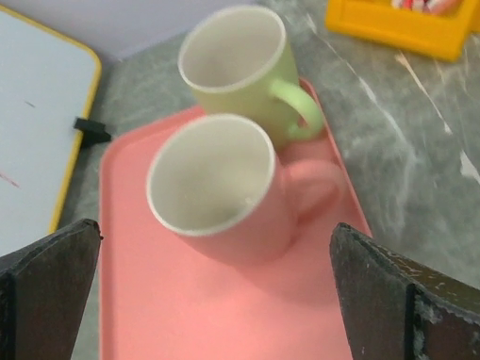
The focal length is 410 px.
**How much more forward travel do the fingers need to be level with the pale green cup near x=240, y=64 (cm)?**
20.8 cm

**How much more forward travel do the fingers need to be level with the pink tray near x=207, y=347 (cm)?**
1.2 cm

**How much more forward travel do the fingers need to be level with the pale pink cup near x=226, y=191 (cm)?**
10.2 cm

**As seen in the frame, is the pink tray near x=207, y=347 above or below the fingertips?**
Below

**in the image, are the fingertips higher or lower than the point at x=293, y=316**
Higher

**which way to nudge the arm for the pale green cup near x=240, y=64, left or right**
Right

